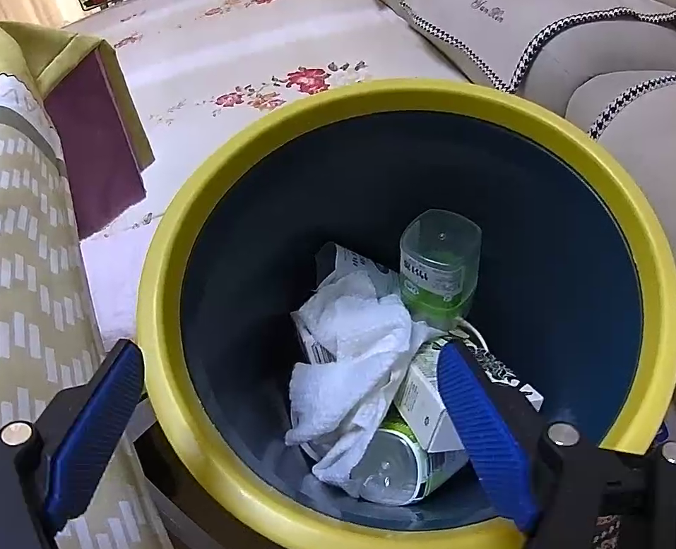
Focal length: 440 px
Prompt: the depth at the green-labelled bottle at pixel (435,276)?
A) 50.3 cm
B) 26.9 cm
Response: B

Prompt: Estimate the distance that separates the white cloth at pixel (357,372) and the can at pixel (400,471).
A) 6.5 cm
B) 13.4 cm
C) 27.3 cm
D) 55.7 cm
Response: A

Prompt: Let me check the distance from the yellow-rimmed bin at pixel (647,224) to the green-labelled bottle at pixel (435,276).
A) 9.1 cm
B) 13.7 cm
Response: B

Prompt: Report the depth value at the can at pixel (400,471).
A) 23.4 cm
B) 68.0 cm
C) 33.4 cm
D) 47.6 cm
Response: A

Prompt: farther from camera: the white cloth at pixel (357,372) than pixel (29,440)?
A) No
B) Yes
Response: B

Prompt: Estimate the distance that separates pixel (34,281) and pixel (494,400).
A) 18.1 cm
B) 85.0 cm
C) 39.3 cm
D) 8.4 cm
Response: A

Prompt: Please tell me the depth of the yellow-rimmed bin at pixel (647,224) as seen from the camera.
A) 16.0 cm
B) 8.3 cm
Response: A

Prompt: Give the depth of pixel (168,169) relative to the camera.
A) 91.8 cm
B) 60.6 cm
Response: A

